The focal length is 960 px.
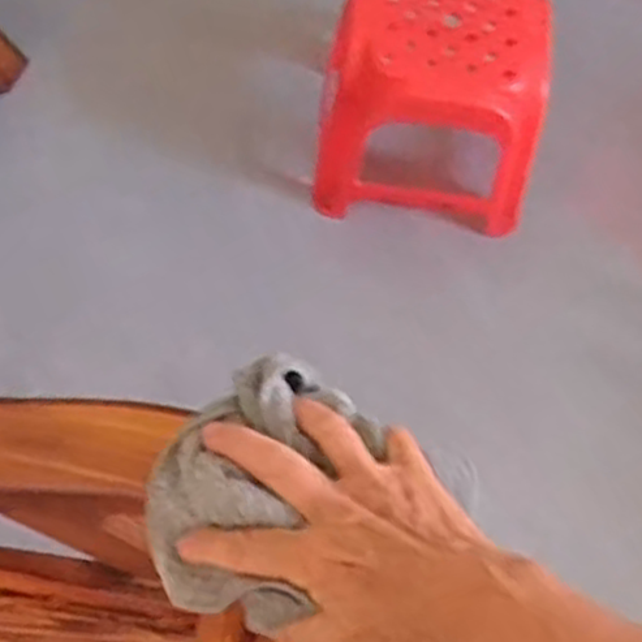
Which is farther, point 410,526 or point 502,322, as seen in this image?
point 502,322

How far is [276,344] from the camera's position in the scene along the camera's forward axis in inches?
52.23

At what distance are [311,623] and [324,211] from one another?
3.105 ft

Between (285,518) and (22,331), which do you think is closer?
(285,518)

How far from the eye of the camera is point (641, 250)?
1.74m

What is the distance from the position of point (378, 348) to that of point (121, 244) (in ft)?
1.38

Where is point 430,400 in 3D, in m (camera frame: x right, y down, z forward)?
(0.143, 0.104, 1.256)

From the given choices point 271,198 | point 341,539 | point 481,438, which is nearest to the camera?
point 341,539

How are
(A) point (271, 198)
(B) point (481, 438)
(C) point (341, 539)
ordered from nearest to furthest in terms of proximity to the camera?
(C) point (341, 539) < (B) point (481, 438) < (A) point (271, 198)

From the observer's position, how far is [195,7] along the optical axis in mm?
1674

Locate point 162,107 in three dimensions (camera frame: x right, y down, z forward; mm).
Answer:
(-236, -317, 1431)

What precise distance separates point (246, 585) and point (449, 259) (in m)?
0.88

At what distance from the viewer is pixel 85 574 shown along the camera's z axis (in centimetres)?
75.3

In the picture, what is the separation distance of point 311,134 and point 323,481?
97.6cm

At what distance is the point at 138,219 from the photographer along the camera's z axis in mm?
1423

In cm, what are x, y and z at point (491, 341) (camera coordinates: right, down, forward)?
(22.4, 2.7, 125.1)

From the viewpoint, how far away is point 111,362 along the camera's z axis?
1.35 meters

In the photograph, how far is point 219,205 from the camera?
4.583 feet

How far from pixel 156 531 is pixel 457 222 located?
90.3 cm

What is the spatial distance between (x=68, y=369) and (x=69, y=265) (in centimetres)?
16.2

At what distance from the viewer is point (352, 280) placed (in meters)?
1.30

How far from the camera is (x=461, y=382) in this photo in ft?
4.06

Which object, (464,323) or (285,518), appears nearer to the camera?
(285,518)
